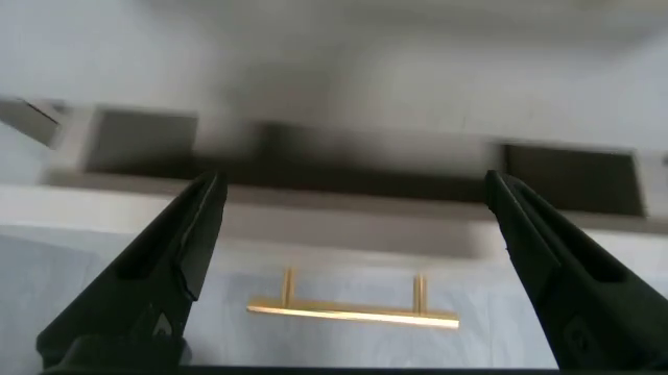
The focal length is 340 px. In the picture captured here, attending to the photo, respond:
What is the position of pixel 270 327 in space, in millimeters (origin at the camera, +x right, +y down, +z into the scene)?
(-114, 263, 625)

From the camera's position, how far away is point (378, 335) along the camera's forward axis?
24.75 inches

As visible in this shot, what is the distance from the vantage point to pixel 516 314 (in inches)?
25.79

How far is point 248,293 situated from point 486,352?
1.506 feet

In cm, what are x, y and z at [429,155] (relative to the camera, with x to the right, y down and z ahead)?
(10.8, -3.3, 38.1)

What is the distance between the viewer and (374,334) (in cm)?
62.9

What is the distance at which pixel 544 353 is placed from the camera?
25.05 inches

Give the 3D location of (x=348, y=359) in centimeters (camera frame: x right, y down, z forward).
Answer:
(2.7, 31.7, 61.3)

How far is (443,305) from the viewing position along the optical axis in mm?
651

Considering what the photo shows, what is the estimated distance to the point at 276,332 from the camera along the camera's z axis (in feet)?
2.04

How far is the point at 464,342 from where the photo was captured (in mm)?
634

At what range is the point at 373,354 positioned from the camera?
61.8cm

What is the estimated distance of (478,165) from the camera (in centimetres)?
38.2

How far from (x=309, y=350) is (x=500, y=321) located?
1.206 feet
